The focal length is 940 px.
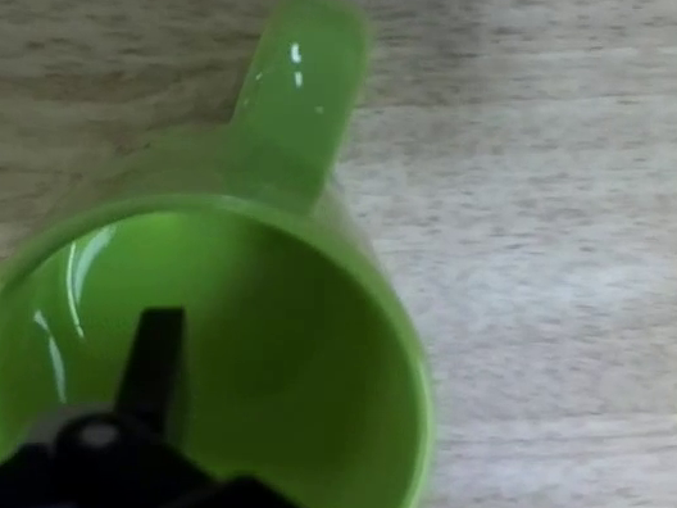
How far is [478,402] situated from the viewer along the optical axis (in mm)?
270

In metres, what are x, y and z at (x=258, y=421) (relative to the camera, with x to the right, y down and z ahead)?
(-0.021, 0.043, 0.240)

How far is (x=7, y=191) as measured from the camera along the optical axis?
0.240 metres

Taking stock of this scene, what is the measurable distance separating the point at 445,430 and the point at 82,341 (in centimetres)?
10.5

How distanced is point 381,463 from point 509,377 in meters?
0.095

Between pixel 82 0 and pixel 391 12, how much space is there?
3.05 inches

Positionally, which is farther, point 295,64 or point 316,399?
point 316,399

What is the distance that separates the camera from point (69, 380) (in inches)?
8.99

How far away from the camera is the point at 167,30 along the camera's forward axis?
233mm

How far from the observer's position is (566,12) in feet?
0.792

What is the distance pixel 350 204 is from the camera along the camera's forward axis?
250 millimetres

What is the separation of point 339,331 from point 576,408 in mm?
82

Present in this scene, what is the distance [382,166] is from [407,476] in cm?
10.0

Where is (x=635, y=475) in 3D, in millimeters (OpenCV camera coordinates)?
(85, 64, 281)

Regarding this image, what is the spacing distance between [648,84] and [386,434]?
123 mm

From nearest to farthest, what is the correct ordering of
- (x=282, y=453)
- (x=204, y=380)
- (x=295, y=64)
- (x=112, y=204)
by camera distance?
(x=112, y=204), (x=295, y=64), (x=282, y=453), (x=204, y=380)

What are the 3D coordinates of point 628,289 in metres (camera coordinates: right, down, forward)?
(0.079, 0.010, 0.264)

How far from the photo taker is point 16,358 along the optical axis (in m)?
0.188

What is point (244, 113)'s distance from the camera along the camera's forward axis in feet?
0.570

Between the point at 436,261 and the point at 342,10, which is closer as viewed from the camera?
the point at 342,10

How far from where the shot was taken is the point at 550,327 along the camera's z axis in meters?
0.265

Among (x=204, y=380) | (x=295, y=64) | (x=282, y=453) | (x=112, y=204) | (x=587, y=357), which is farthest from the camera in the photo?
(x=587, y=357)
